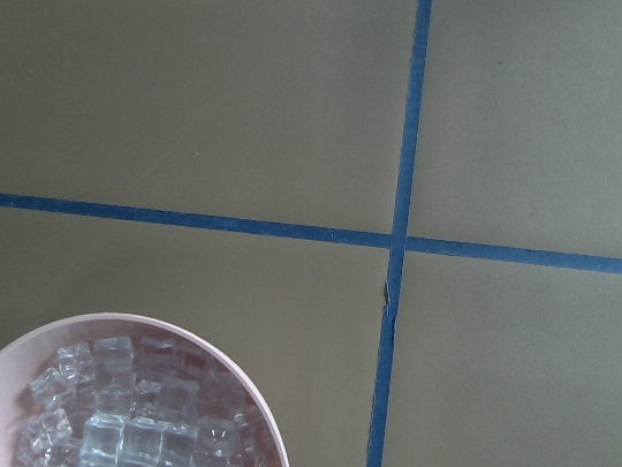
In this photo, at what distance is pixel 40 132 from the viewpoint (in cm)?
40.7

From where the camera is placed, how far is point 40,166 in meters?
0.404

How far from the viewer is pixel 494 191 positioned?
375 mm

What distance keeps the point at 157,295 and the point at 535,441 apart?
280mm

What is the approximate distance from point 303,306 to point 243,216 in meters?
0.078

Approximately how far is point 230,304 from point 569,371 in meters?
0.236

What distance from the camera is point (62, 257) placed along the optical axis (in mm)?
395

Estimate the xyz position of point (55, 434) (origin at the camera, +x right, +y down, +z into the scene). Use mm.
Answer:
(-160, 126, 330)

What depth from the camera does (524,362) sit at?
14.22 inches

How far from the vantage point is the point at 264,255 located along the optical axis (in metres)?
0.383

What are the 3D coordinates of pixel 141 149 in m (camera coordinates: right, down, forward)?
(-0.127, -0.063, 0.399)

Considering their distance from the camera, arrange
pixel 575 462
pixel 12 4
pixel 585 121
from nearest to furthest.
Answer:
pixel 575 462 < pixel 585 121 < pixel 12 4

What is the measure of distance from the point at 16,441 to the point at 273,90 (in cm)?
29.2

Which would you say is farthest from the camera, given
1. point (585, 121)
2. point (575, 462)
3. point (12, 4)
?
point (12, 4)

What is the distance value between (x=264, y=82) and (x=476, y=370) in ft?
0.837

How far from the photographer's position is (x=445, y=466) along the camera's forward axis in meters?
0.357

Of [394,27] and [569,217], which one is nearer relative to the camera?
[569,217]

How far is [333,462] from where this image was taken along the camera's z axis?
363 millimetres

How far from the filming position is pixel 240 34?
1.321 feet

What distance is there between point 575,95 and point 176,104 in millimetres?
287

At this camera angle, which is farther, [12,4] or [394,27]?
[12,4]

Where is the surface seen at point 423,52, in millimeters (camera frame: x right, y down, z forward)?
(81, -131, 390)

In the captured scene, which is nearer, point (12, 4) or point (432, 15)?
point (432, 15)
